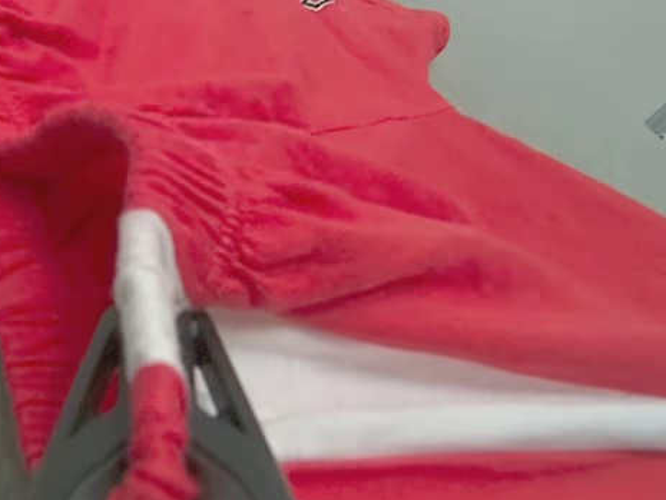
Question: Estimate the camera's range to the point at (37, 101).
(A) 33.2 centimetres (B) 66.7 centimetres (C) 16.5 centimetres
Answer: C

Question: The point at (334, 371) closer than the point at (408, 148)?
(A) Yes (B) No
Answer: A

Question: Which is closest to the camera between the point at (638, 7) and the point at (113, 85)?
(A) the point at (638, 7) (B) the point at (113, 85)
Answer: B

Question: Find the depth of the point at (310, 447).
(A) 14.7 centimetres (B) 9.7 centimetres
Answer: A

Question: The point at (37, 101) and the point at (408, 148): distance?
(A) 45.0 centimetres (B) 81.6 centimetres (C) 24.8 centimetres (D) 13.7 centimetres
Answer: D

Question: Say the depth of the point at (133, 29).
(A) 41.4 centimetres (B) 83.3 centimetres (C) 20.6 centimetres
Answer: C

